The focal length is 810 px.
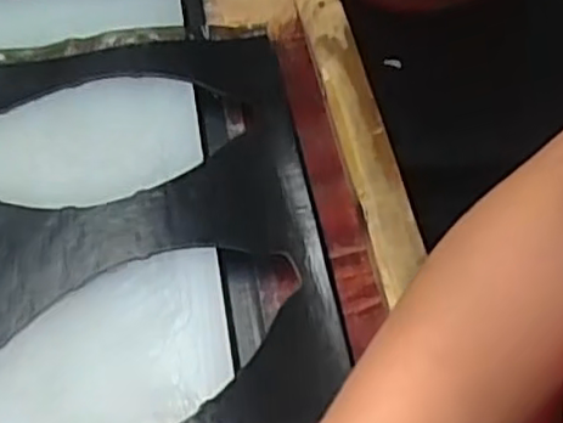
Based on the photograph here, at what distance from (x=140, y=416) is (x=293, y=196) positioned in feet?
0.529

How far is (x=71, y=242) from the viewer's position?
0.493 meters

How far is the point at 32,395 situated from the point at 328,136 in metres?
0.263

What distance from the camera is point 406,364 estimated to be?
348 millimetres

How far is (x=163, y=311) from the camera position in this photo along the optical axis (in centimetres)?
47.2

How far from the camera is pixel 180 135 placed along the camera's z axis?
1.736 feet

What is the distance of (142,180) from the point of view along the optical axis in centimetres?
51.7

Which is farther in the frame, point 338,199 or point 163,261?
point 338,199

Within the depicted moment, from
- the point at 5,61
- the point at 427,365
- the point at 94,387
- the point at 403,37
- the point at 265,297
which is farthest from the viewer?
the point at 403,37

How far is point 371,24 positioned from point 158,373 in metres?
0.794

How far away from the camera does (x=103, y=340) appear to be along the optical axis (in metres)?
0.462

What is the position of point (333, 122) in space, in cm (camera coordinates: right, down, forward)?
(3.7, -6.4, 57.2)

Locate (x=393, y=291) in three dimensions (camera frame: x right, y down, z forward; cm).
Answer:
(6.8, 4.8, 49.2)

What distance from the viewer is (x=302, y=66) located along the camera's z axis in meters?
0.606

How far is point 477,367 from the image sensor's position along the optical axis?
346mm

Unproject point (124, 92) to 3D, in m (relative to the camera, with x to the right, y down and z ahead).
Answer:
(-0.108, -0.082, 0.554)

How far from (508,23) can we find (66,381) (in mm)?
978

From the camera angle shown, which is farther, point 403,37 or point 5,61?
point 403,37

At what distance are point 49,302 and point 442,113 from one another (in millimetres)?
897

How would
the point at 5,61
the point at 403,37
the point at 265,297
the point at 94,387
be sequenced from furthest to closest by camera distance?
the point at 403,37
the point at 5,61
the point at 265,297
the point at 94,387

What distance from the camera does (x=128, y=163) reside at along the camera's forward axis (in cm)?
52.1

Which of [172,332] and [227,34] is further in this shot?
[227,34]

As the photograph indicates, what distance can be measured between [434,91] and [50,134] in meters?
0.815
